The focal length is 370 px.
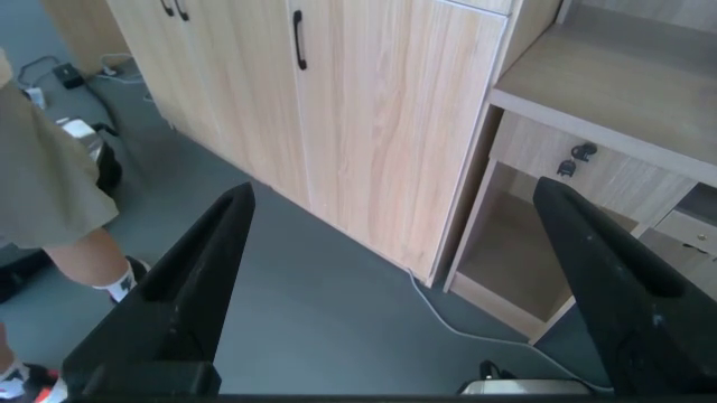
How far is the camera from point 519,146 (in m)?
0.620

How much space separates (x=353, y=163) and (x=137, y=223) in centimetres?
73.6

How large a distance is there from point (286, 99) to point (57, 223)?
1.666 ft

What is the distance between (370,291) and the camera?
1.034 metres

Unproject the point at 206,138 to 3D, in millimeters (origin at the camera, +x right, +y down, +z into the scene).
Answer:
(-503, -238, 1235)

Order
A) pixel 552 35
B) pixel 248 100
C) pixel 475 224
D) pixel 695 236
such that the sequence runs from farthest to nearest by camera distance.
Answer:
pixel 248 100
pixel 475 224
pixel 552 35
pixel 695 236

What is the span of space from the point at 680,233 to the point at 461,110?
15.17 inches

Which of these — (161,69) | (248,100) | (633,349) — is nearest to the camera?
(633,349)

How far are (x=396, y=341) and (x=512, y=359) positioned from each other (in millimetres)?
299

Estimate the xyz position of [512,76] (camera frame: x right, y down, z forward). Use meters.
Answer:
(0.255, -0.216, 0.598)

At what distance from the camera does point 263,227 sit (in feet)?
3.766

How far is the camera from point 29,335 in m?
0.937

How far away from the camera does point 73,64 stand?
153.2cm

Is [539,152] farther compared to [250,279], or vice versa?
[250,279]

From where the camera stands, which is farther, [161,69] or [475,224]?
[161,69]

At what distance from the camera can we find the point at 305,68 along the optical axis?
77.0 centimetres

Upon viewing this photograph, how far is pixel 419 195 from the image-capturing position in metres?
0.812

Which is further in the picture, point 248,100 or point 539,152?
point 248,100

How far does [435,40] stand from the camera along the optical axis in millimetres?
580

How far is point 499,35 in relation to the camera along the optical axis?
524 millimetres

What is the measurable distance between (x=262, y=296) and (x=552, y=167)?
30.78 inches

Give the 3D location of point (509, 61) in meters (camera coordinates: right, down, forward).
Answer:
(0.245, -0.238, 0.587)

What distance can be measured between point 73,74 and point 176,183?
0.780 meters
